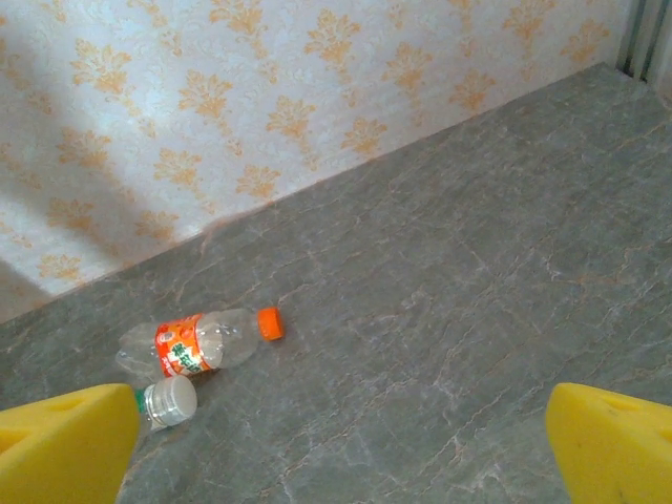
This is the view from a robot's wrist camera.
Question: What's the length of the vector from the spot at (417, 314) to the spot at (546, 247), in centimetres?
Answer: 14

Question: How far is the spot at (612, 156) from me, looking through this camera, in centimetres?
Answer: 42

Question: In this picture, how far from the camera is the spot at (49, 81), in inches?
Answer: 15

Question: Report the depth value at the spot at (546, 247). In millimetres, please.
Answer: 379

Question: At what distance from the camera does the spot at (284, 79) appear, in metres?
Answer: 0.43

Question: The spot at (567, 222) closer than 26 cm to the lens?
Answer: Nope.

